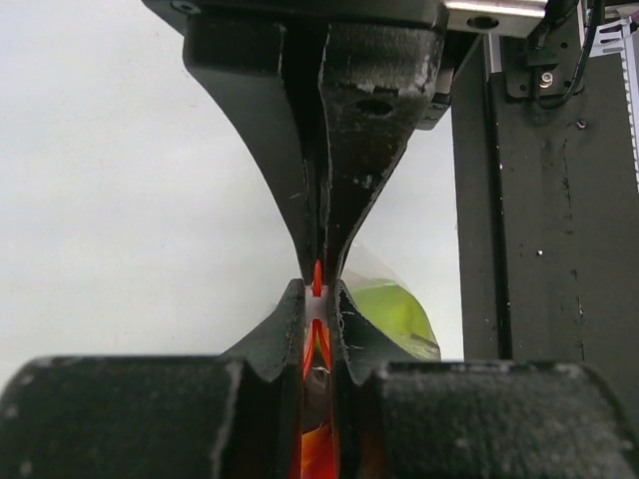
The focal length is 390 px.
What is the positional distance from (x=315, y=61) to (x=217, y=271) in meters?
0.359

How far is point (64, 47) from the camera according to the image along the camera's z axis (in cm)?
49.1

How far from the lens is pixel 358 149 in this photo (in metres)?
0.100

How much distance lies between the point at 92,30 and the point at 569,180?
57.4 centimetres

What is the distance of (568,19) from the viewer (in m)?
0.377

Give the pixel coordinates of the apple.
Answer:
[394, 311]

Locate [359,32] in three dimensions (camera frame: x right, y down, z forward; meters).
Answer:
(0.007, -0.037, 0.071)

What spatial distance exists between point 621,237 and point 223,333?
39.4cm

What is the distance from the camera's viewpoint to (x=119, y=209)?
1.468ft

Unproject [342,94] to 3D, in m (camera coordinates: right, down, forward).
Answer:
(0.004, -0.029, 0.081)

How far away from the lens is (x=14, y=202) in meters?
0.475

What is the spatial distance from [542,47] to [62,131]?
545 mm

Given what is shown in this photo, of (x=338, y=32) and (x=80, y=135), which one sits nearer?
(x=338, y=32)

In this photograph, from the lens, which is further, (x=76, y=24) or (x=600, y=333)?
(x=76, y=24)

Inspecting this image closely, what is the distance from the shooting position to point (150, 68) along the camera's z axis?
1.525ft

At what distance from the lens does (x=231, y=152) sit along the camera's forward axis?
0.432m

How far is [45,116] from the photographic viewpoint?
48.3 cm
